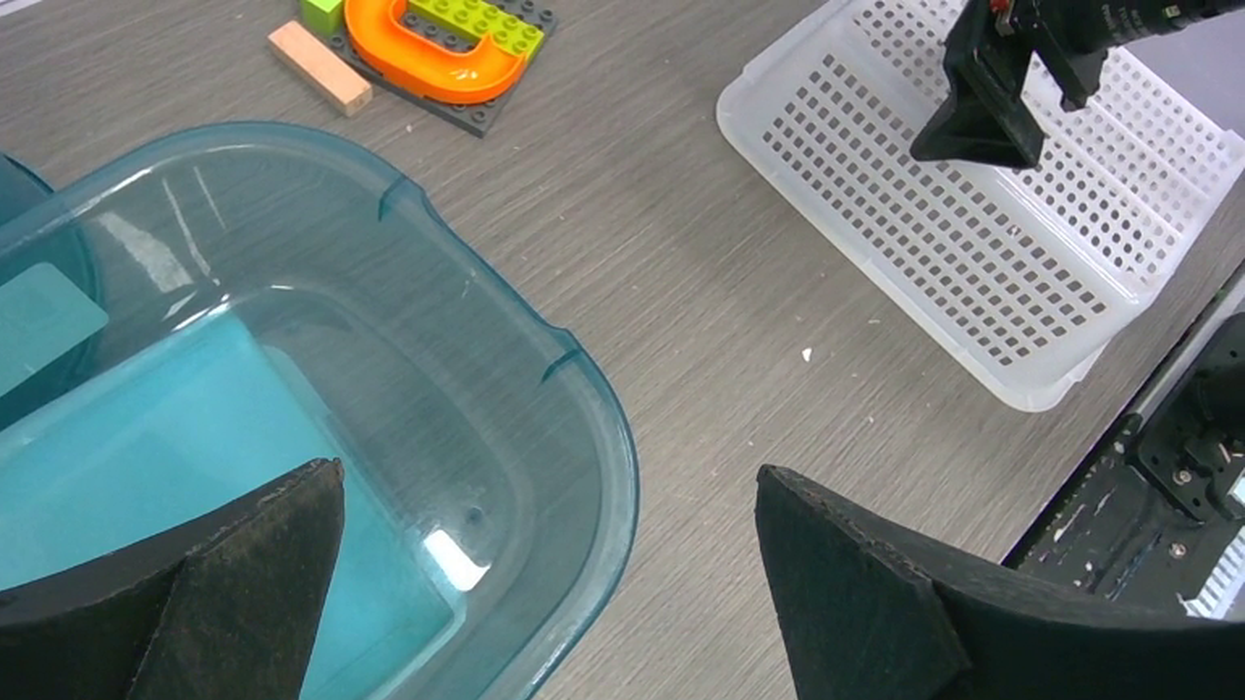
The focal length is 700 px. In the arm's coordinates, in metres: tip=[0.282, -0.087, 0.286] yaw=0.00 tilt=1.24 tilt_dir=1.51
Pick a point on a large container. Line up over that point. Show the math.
Large container: pixel (309, 332)
Going straight down, the gripper lands at: (475, 588)
Offset right in the picture ≈ -0.100 m
Offset up in the picture ≈ 0.132 m
Picture right, in the arm's axes = (cos(yaw), sin(yaw)) = (cos(0.00), sin(0.00)) = (1.000, 0.000)
Picture up, in the arm's axes = (-sin(yaw), cos(yaw)) = (0.000, 1.000)
Move = offset right × picture right + offset up × picture up = -0.100 × (1.000, 0.000) + 0.132 × (0.000, 1.000) = (-0.100, 0.132) m
New position = tip + move = (0.282, -0.087) + (-0.100, 0.132) = (0.182, 0.045) m
Distance to move = √((-0.100)² + 0.132²) = 0.166 m
Already lined up (within 0.02 m)? 0.166 ≥ 0.02, so no
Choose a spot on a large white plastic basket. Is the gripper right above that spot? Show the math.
Large white plastic basket: pixel (1024, 259)
Going straight down, the gripper lands at: (475, 588)
Offset right in the picture ≈ 0.344 m
Offset up in the picture ≈ 0.206 m
Picture right, in the arm's axes = (cos(yaw), sin(yaw)) = (cos(0.00), sin(0.00)) = (1.000, 0.000)
Picture up, in the arm's axes = (-sin(yaw), cos(yaw)) = (0.000, 1.000)
Move = offset right × picture right + offset up × picture up = 0.344 × (1.000, 0.000) + 0.206 × (0.000, 1.000) = (0.344, 0.206) m
New position = tip + move = (0.282, -0.087) + (0.344, 0.206) = (0.626, 0.119) m
Distance to move = √(0.344² + 0.206²) = 0.401 m
Lined up (within 0.02 m)? 0.401 ≥ 0.02, so no
